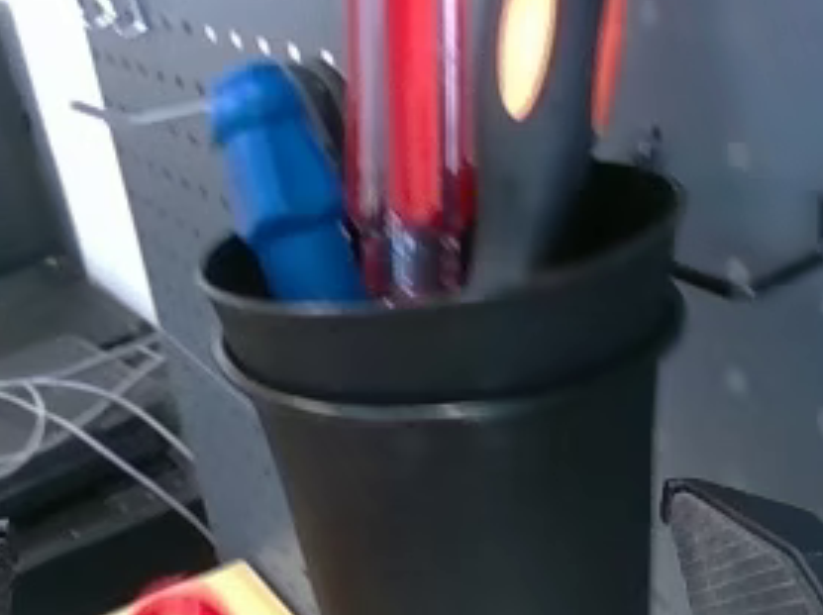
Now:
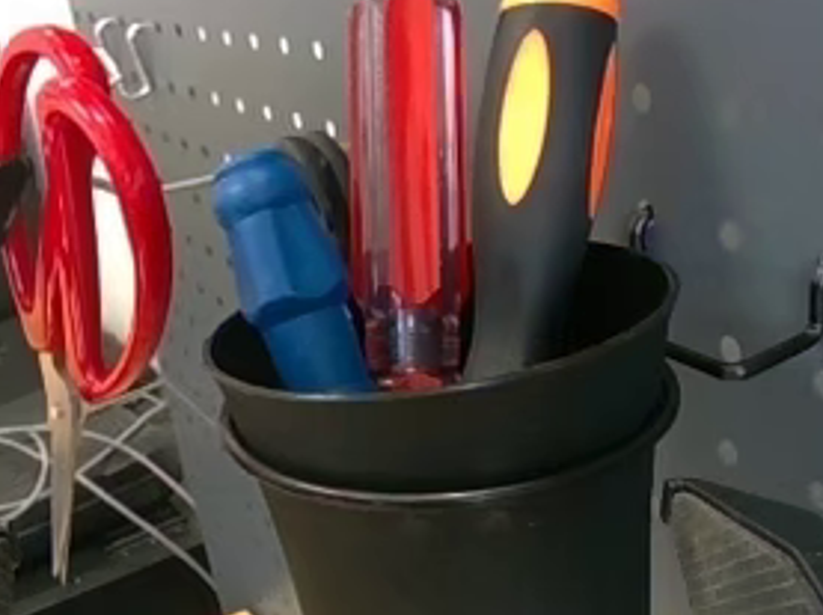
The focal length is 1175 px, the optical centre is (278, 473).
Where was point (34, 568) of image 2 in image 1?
[33, 522]
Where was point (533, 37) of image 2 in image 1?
out of view
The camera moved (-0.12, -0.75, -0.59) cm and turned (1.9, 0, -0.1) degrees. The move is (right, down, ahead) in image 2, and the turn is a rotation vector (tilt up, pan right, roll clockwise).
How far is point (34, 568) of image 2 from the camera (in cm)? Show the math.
In image 1: (33, 522)
Lens distortion: small
Without the rotation = (33, 522) rotated by (-1.9, 0, 0.1) degrees = (32, 561)
Shift in y = 561 − 568 = -7 px, too small to triangulate
Estimated depth ≈ 95.5 cm
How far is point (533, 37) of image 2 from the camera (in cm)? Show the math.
In image 1: out of view, so can't triangulate
Estimated depth ≈ 23.4 cm
